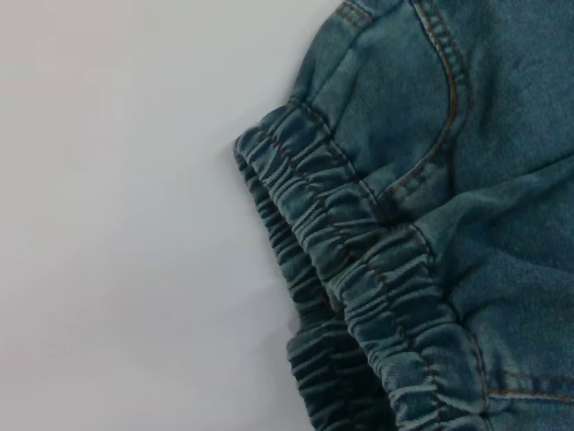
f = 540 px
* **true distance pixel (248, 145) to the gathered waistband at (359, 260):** 8.2 centimetres
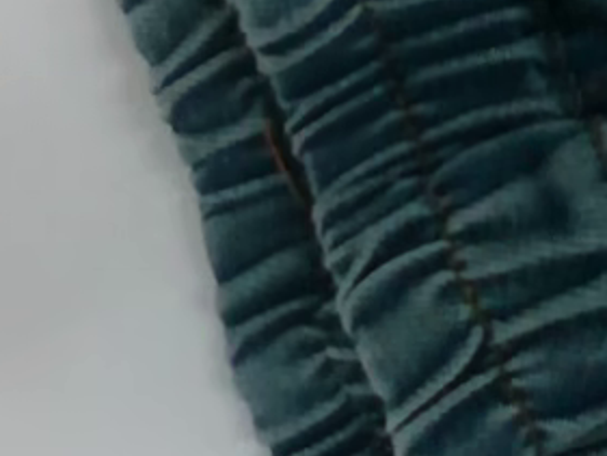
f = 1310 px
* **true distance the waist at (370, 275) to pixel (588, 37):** 4.5 centimetres
